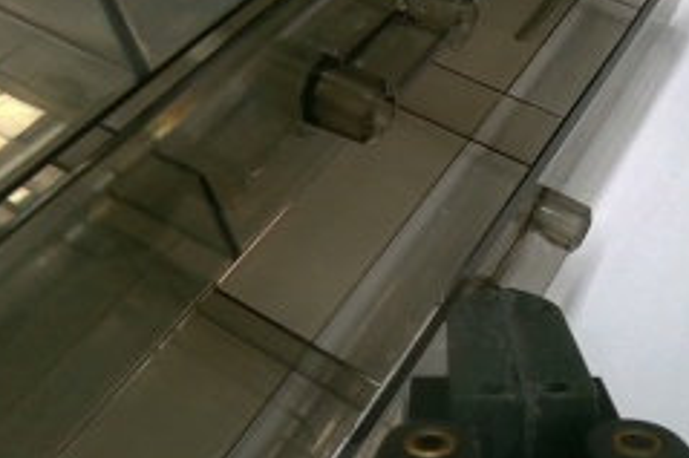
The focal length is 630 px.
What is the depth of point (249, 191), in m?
0.087
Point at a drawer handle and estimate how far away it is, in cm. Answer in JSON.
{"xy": [560, 220], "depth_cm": 11.7}
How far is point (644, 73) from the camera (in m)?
0.173
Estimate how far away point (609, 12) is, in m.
0.184
